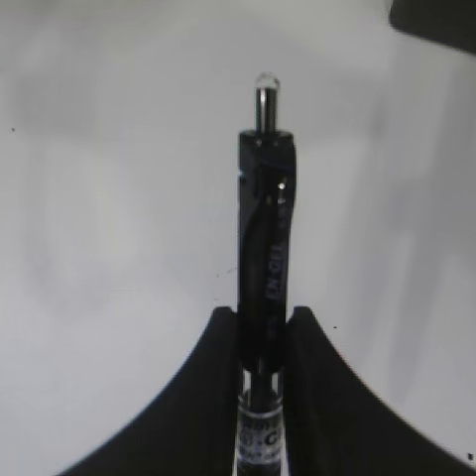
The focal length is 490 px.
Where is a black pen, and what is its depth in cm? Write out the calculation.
Position in the image: (267, 148)
Edge pixels: (239, 274), (286, 275)
Size in pixels = sqrt((286 - 239)^2 + (275 - 274)^2) = 47 px
Actual size ≈ 1.0 cm
Depth = focal length * actual size / size in pixels = 490 * 1.0 / 47 = 10.4 cm
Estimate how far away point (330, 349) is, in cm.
9.5
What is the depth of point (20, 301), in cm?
23.0
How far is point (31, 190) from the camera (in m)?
0.23
